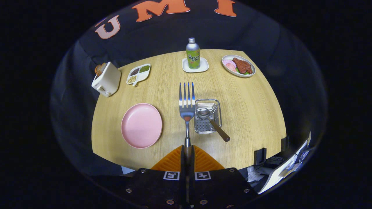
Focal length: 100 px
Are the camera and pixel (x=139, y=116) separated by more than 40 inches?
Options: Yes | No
No
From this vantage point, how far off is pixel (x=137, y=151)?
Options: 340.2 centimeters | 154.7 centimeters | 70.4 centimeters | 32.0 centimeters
32.0 centimeters
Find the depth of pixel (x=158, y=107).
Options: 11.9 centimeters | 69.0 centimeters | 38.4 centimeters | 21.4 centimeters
38.4 centimeters
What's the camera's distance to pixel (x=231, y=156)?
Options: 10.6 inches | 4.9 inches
10.6 inches
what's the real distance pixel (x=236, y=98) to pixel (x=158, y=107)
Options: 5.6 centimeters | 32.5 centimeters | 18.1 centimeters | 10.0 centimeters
32.5 centimeters
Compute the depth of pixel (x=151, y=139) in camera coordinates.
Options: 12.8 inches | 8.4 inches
12.8 inches
